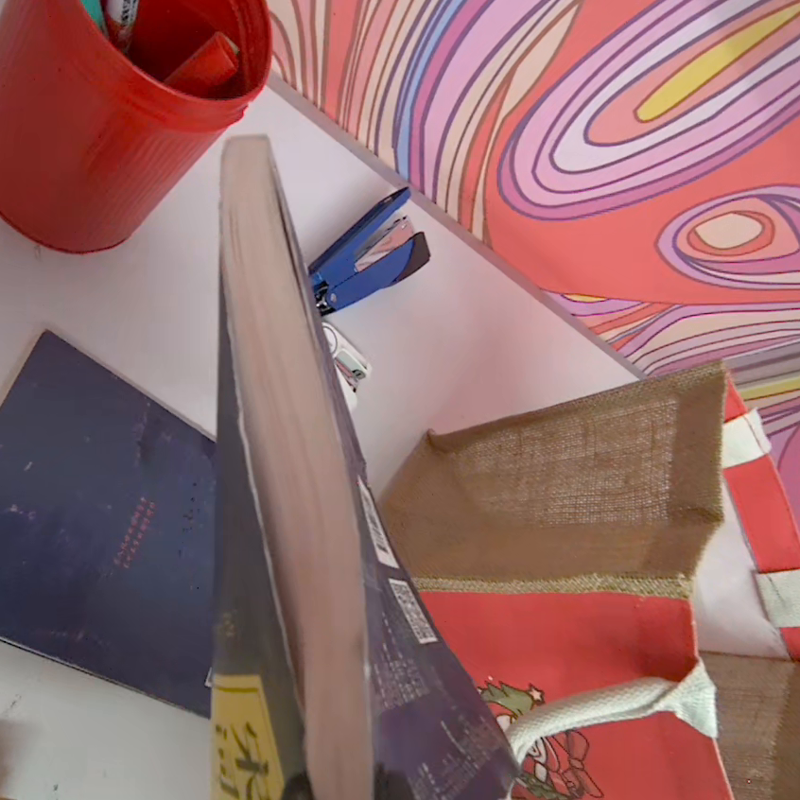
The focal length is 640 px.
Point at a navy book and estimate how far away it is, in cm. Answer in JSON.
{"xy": [67, 551], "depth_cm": 34.3}
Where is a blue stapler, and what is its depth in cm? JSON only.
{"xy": [375, 256], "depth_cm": 52.7}
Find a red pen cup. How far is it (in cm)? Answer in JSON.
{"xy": [86, 138], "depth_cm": 28.6}
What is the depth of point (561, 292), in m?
0.778
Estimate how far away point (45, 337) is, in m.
0.358
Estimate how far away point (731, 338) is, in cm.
83.1
